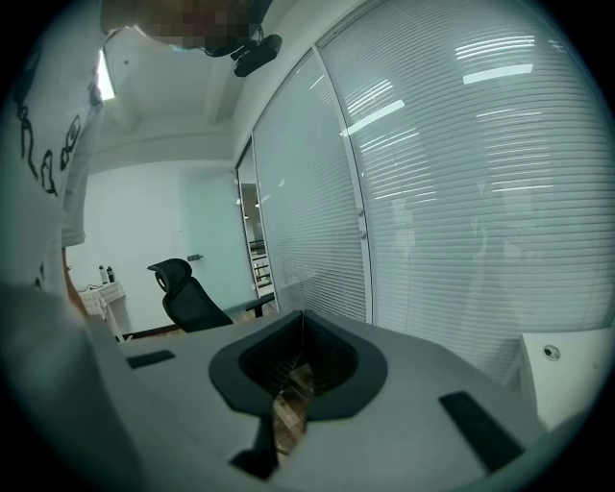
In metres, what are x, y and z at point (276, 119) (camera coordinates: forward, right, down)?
(0.970, -0.269, -1.016)

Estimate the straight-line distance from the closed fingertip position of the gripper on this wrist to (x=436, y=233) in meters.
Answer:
0.518

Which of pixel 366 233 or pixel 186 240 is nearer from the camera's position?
pixel 366 233

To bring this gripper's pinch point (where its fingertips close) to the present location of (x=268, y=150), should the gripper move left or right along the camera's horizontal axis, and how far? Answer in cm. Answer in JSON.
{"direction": "left", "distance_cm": 34.8}

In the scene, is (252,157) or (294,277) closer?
(294,277)

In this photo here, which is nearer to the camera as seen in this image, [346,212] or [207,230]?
[346,212]

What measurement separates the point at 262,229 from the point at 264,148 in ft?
2.602

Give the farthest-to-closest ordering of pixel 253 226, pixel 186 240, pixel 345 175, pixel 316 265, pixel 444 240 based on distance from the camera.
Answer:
pixel 253 226
pixel 186 240
pixel 316 265
pixel 345 175
pixel 444 240

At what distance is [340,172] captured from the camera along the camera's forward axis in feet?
2.070

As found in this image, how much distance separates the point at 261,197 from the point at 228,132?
186.2 centimetres

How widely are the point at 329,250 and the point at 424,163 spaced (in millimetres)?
579

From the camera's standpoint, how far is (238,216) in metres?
2.130

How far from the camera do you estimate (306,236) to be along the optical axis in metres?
0.925

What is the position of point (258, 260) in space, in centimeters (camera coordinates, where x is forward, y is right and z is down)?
(243.2, -86.6, 31.7)

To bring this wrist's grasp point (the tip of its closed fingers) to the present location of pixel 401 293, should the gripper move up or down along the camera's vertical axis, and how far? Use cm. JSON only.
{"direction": "down", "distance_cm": 15.2}

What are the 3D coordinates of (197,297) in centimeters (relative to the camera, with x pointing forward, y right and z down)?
(72.7, -67.9, 33.4)

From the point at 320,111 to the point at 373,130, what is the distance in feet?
1.197

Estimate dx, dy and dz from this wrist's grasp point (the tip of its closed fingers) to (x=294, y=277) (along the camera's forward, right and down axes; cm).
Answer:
(102.6, -10.7, 22.3)

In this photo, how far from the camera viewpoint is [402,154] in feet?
1.366

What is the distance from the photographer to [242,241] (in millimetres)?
2156

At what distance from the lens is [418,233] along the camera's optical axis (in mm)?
434

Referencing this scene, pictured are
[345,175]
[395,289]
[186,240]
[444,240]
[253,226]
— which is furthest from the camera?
[253,226]

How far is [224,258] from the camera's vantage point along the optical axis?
78.26 inches

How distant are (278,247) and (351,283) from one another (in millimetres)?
761

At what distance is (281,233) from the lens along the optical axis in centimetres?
117.8

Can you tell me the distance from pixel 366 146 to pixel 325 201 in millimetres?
329

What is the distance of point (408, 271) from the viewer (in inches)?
18.85
